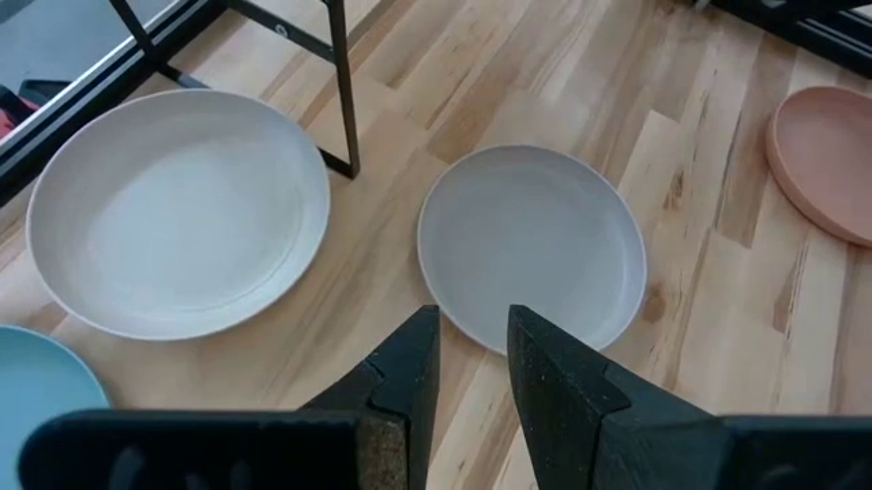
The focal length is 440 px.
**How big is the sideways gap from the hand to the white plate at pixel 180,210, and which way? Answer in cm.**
21.2 cm left

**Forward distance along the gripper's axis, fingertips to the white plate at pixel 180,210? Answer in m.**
~0.234 m

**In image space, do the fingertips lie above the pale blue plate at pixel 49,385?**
yes

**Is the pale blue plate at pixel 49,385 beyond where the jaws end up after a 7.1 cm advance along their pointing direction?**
yes

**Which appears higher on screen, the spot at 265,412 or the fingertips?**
the fingertips

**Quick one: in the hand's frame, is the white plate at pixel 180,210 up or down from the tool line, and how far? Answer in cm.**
3.3 cm down

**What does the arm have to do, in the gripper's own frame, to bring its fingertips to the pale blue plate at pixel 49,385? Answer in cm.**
25.8 cm left, 12.1 cm down and 13.3 cm forward

